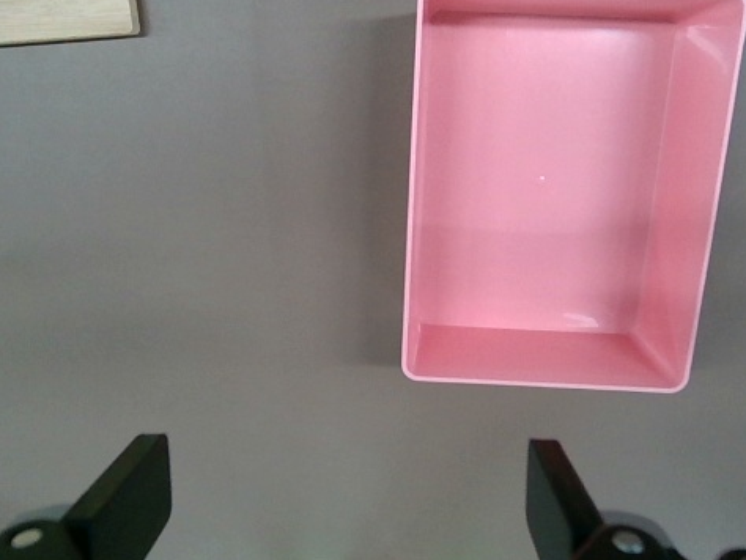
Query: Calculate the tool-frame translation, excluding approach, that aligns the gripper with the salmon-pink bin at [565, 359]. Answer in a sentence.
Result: The gripper should go 6.7 inches to the right and 4.0 inches down.
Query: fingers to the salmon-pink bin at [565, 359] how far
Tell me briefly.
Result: 16.7 inches, roughly.
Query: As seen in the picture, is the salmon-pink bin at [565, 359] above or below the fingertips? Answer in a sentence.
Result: The salmon-pink bin at [565, 359] appears above the fingertips in the picture.
